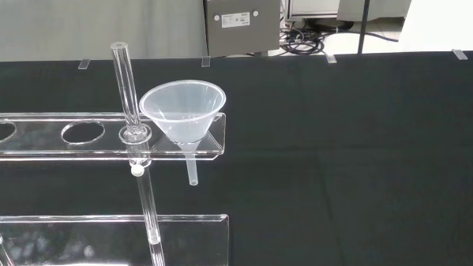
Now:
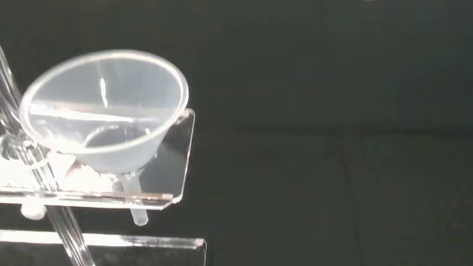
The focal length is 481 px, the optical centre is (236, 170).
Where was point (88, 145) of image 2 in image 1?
[171, 127]
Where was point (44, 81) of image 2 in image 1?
[147, 95]
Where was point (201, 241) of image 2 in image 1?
[225, 215]
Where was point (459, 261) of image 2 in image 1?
[399, 220]
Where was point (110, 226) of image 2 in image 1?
[161, 210]
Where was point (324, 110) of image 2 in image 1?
[304, 135]
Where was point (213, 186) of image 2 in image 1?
[229, 184]
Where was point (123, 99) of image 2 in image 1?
[186, 106]
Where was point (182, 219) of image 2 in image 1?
[210, 204]
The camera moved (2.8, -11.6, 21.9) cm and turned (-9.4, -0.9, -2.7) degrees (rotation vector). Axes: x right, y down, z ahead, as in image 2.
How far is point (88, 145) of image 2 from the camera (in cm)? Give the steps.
Same point in image 1: (171, 127)
Lens distortion: small
Corrected for the turn = (171, 127) rotated by (9.4, 0.9, 2.7) degrees = (181, 43)
Parallax in y = 43 - 145 = -102 px
Pixels from centre = 43 - 170 = -127 px
Depth = (focal length × move down - pixels from centre × move ahead) / parallax = (481 × (-11.6) - (-127) × 21.9) / (-102) = (-5579.6 - (-2781.3)) / (-102) = -2798.3 / (-102) = 27.4 cm
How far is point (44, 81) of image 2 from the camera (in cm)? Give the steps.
Same point in image 1: (147, 95)
Lens distortion: small
Corrected for the turn = (147, 95) rotated by (9.4, 0.9, 2.7) degrees = (157, 7)
Parallax in x = 157 - 44 = 113 px
Pixels from centre = 157 - 236 = -79 px
Depth = (focal length × move right - pixels from centre × move ahead) / parallax = (481 × 2.8 - (-79) × 21.9) / 113 = (1346.8 - (-1730.1)) / 113 = 3076.9 / 113 = 27.2 cm
